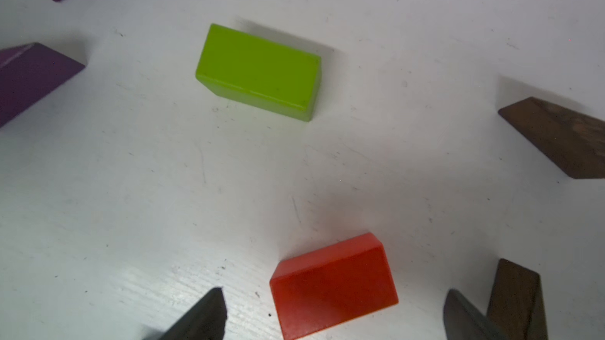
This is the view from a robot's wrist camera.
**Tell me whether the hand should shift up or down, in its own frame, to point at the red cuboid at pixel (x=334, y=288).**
Down

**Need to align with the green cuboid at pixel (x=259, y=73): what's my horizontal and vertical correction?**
Left: 3.6 cm, up: 6.3 cm

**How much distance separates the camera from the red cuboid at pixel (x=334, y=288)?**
12.9 cm

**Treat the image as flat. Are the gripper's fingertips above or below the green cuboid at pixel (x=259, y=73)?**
Below

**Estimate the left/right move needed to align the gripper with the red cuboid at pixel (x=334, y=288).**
Right: 0.3 cm

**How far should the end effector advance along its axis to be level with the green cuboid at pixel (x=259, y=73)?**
7.7 cm

